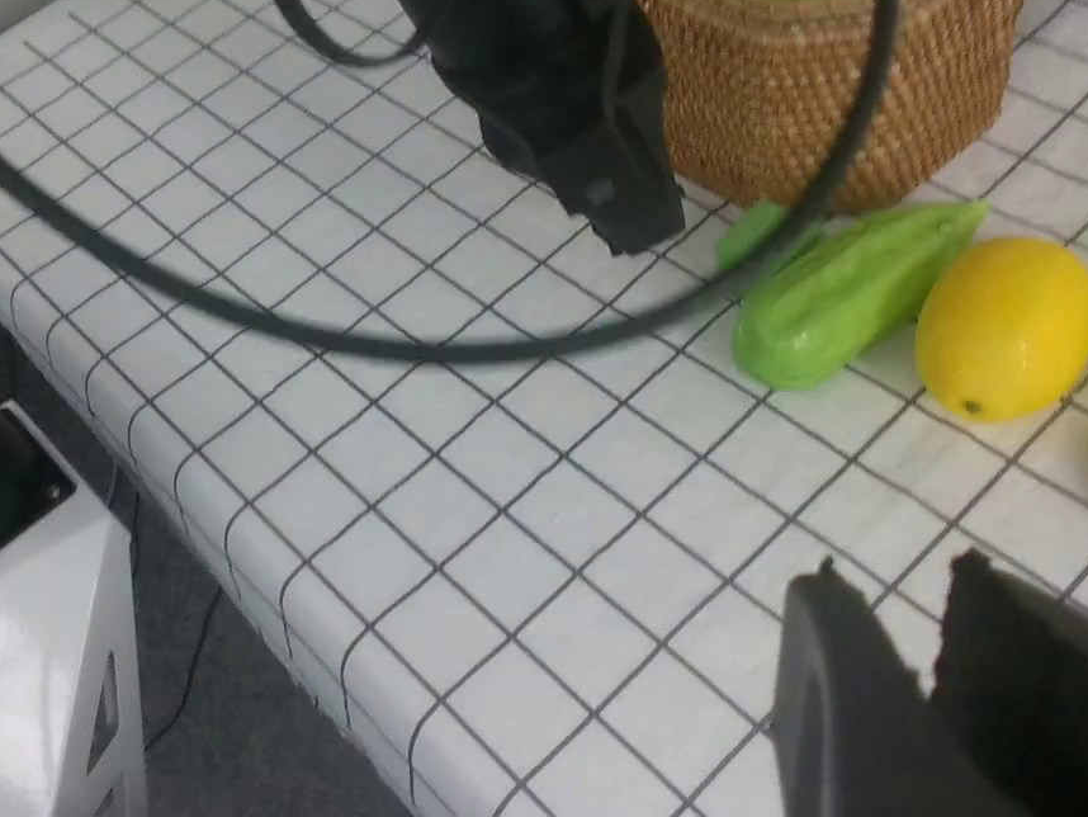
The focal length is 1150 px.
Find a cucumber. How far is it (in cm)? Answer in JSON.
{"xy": [850, 288], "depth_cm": 50.5}
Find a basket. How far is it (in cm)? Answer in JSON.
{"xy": [765, 53], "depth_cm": 50.0}
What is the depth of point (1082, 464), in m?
0.47
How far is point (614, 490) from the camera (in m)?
0.52
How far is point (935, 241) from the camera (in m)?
0.51
